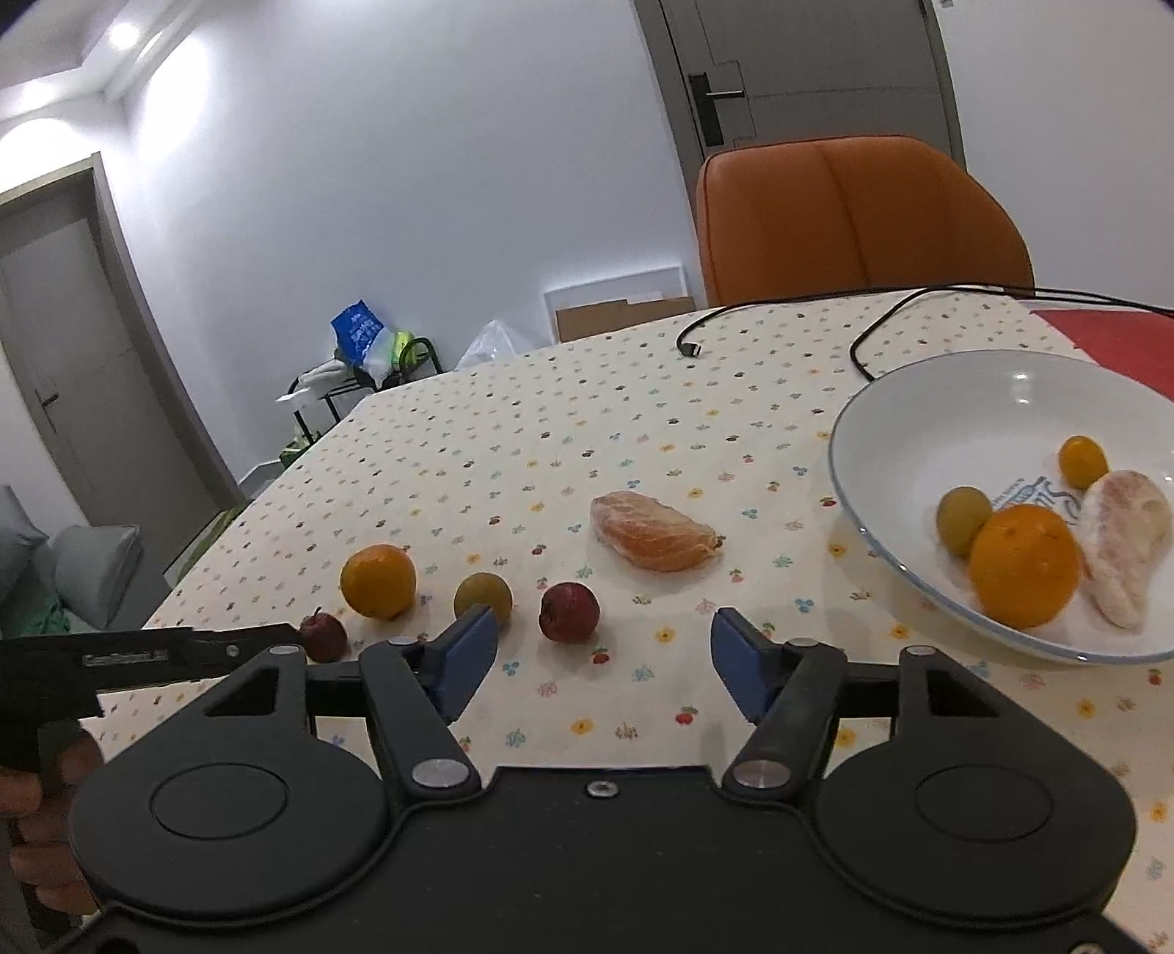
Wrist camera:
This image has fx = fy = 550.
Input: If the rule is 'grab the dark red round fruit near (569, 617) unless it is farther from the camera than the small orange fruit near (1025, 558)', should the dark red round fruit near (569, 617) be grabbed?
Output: No
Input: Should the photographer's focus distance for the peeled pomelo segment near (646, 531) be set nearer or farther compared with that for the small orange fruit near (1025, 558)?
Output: Farther
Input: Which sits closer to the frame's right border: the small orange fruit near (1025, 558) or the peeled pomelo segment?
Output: The small orange fruit
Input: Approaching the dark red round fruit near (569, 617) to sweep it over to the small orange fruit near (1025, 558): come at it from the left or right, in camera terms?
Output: Left
